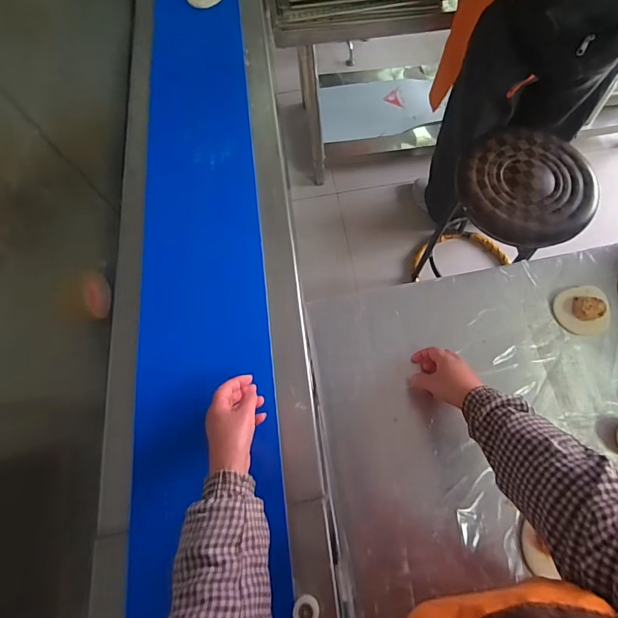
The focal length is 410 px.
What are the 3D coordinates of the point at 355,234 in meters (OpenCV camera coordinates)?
(0.187, -0.297, 1.556)

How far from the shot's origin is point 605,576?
31.4 cm

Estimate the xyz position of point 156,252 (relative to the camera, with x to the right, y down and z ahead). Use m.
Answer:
(-0.250, -0.101, 0.703)

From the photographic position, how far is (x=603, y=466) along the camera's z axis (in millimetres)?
375

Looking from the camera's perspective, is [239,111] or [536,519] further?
[239,111]

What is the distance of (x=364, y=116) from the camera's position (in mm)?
1621

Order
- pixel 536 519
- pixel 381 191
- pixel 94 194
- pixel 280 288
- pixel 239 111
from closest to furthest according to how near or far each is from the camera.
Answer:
pixel 536 519 → pixel 280 288 → pixel 239 111 → pixel 94 194 → pixel 381 191

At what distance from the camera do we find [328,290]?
4.900 feet

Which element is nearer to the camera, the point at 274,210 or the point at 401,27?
the point at 274,210

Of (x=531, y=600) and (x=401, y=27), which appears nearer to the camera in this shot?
(x=531, y=600)

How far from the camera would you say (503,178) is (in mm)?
899

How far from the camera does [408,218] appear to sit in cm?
153.6

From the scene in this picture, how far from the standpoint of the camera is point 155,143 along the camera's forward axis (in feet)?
2.599

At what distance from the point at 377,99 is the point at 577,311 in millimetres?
1322

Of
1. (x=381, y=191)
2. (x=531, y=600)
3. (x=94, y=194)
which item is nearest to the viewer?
(x=531, y=600)

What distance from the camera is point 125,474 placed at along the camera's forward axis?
2.103ft

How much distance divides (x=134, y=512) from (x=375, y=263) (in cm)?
111.8

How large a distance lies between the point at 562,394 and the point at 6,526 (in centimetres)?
136.4

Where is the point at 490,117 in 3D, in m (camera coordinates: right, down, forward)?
(0.456, -0.481, 0.941)

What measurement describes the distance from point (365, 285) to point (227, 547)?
3.645ft

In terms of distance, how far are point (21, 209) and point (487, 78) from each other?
102.2 cm

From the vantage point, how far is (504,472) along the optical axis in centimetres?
45.0

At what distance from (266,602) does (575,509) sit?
0.981 feet
